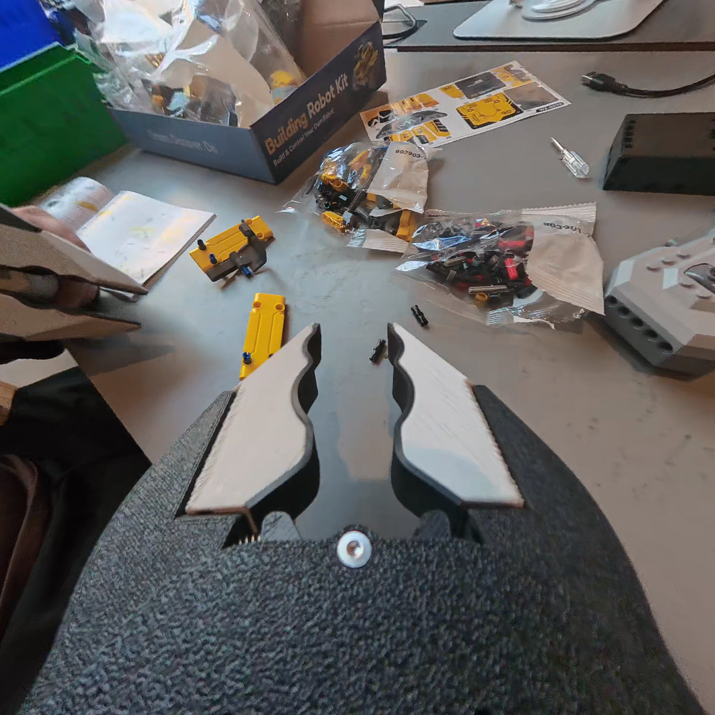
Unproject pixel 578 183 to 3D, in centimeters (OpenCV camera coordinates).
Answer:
(17.5, -13.8, 23.7)

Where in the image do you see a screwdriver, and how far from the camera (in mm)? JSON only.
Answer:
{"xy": [570, 158], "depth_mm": 244}

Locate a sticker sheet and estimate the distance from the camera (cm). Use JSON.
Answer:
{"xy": [464, 104], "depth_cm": 33.3}

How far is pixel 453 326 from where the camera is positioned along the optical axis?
0.197 meters

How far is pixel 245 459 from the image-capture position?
72 mm

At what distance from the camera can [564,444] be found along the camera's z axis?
0.491ft

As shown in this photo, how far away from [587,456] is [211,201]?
41.3 cm

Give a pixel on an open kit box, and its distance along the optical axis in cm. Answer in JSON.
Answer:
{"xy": [270, 127], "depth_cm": 29.8}

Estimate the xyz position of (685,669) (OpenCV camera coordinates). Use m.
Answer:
(0.117, 0.111, 0.106)

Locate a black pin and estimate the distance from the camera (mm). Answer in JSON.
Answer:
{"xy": [377, 350], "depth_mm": 195}

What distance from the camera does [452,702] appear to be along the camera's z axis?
3.7 cm

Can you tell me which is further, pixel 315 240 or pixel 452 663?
pixel 315 240

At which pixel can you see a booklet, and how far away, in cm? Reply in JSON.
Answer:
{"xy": [135, 236], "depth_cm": 33.4}

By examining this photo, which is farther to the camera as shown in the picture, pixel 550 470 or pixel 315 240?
pixel 315 240

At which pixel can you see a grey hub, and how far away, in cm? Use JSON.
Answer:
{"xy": [665, 305], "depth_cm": 14.0}

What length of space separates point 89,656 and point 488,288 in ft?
0.717

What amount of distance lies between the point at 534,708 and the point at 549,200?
11.33 inches

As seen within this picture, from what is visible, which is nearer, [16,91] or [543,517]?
[543,517]

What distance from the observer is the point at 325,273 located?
0.814ft

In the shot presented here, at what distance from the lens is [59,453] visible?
336mm

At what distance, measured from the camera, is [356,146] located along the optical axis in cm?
27.3

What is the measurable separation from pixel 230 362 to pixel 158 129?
0.374 metres

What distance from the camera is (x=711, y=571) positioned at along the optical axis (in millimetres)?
117
